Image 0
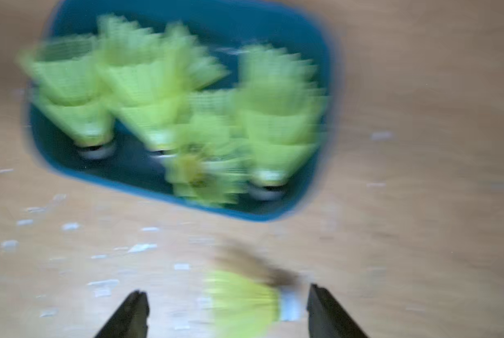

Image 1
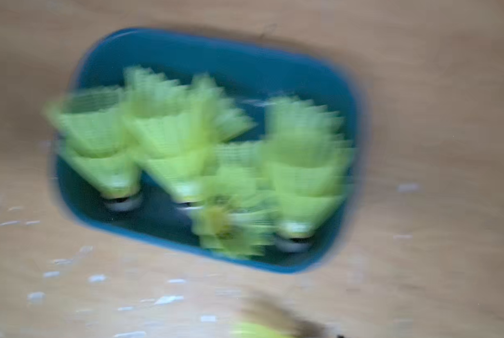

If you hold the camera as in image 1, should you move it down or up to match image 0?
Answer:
down
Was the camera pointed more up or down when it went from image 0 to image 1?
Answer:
up
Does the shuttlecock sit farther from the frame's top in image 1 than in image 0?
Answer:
yes
